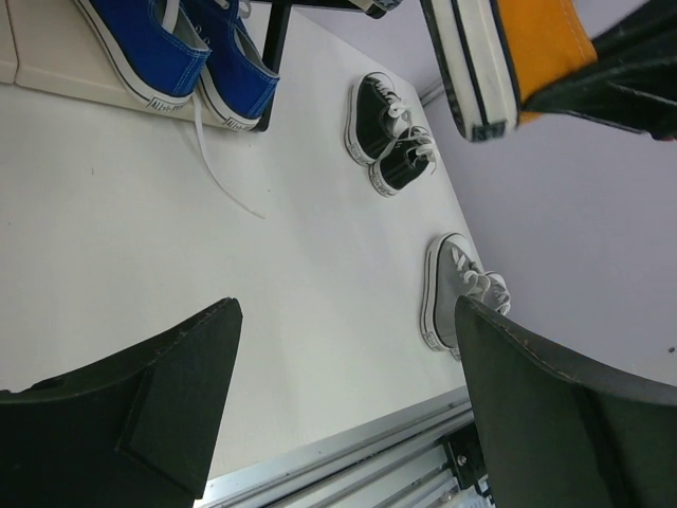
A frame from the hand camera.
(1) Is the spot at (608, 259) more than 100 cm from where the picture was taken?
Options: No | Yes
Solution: No
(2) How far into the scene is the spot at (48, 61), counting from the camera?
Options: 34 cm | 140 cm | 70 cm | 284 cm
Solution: 34 cm
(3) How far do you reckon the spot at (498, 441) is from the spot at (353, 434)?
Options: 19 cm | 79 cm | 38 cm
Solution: 38 cm
